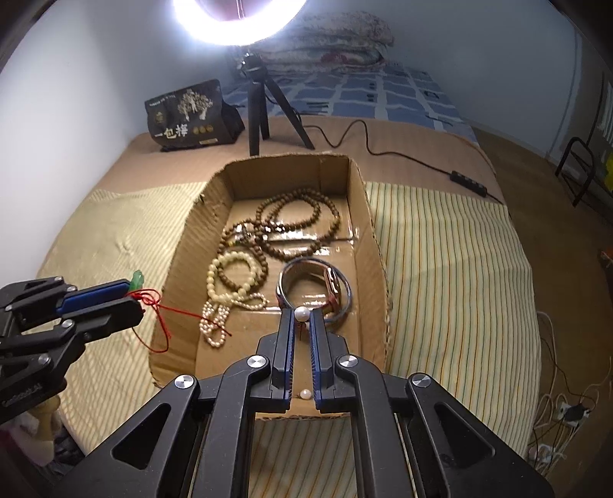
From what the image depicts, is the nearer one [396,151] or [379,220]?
[379,220]

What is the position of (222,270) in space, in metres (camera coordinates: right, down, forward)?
(-0.087, 0.018, 0.251)

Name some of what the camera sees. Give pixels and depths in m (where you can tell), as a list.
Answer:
- watch (325, 291)
- white pearl (301, 313)
- open cardboard box (377, 264): 0.177 m

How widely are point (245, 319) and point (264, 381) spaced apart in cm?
14.8

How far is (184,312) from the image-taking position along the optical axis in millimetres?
192

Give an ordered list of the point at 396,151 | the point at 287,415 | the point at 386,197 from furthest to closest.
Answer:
the point at 396,151, the point at 386,197, the point at 287,415

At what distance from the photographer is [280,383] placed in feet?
0.24

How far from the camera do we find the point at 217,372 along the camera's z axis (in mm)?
187

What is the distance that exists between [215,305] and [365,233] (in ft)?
0.53

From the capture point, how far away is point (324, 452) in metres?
0.14

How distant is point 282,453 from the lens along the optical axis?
14.6 cm

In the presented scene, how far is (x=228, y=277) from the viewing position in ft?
0.81

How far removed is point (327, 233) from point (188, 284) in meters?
0.16

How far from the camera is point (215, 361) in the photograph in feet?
0.63

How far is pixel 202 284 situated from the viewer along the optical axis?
0.747ft

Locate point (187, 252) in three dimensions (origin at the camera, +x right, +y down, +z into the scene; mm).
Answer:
(-112, -2, 214)

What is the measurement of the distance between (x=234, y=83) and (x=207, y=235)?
1.06 meters

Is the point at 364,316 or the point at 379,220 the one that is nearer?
the point at 364,316
